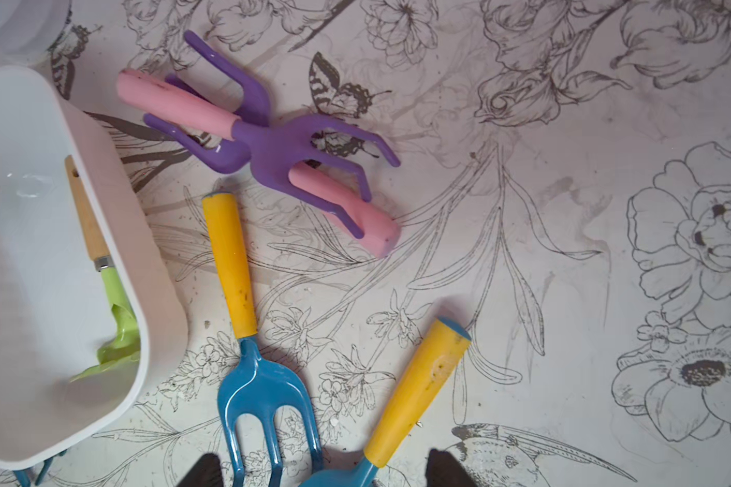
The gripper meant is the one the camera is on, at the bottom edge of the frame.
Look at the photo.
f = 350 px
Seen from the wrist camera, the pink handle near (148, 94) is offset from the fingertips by 5.1 in to the left.
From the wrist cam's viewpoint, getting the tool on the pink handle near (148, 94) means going up.
